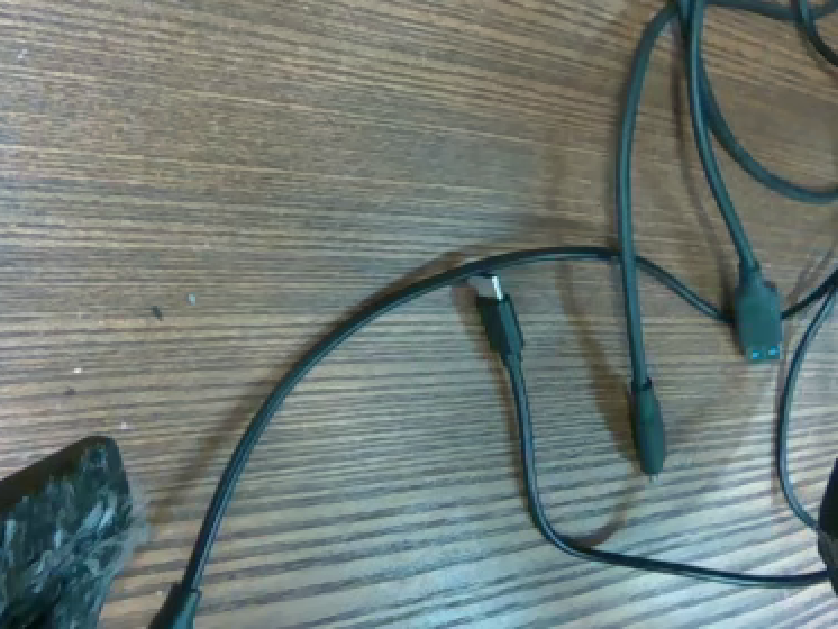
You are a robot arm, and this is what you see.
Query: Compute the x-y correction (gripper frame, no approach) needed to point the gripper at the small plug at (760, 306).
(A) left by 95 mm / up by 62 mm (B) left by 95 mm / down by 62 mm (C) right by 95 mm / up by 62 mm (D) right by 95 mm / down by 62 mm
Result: D
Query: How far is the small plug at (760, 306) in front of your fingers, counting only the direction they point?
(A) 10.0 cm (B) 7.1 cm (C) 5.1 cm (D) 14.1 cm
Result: D
